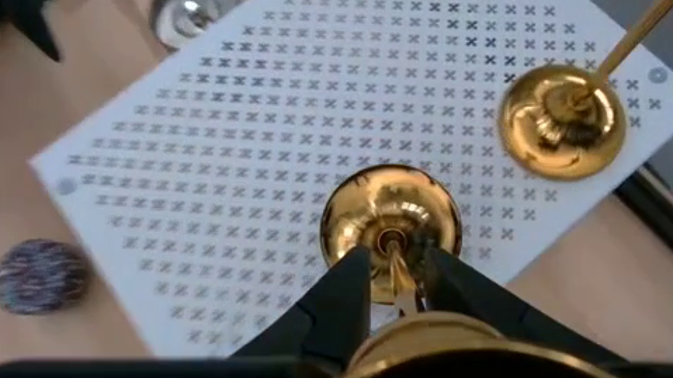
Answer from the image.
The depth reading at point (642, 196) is 0.372 m.
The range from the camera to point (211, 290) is 0.245 m.
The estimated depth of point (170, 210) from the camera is 0.260 m.
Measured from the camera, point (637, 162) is 0.235 m away.
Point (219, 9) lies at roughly 0.366 m from the camera.
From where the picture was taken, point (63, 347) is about 0.402 m away.
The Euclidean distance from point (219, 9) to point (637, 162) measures 0.313 m.
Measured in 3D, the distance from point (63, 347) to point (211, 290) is 0.244 m.
